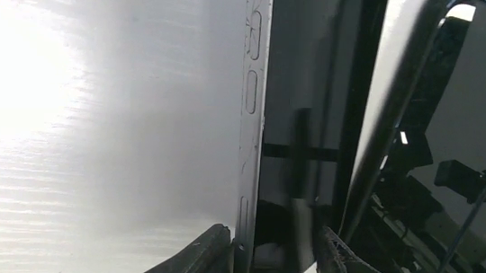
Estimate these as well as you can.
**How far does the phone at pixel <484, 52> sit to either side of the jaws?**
Right: 3.4 inches.

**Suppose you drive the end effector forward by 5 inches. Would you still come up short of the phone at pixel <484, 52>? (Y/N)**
N.

